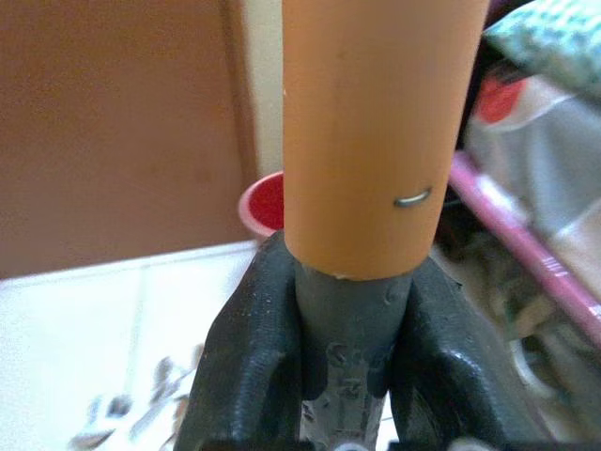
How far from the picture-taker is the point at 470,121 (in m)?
0.846

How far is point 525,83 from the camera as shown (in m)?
0.692

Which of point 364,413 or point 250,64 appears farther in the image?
point 250,64

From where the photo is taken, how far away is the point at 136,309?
3.153 ft

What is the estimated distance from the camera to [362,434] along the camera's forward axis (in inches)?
3.25

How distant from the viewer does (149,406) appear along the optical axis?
78.9 cm

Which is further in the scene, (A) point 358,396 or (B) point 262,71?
(B) point 262,71

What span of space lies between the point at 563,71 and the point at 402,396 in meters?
0.745

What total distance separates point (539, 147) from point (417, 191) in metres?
0.736

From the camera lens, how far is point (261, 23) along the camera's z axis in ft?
2.610

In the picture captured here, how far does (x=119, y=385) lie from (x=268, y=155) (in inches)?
24.73

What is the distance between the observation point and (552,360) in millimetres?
753

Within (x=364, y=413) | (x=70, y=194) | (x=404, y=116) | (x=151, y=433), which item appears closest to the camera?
(x=404, y=116)

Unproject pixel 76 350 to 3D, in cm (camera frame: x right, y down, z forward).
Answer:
(-53.3, 29.2, 88.5)

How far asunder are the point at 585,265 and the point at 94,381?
0.972 meters

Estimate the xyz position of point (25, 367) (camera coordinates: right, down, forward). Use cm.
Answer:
(-63.5, 32.3, 86.4)

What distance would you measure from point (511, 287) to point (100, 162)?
0.975 meters

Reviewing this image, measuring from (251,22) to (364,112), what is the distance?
33.54 inches

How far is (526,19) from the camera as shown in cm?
67.9

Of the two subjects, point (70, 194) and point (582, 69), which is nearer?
point (582, 69)

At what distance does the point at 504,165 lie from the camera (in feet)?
2.466

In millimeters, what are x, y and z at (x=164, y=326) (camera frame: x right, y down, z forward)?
(-341, 245, 927)

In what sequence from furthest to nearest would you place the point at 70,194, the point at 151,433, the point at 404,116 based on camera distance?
the point at 70,194 > the point at 151,433 > the point at 404,116
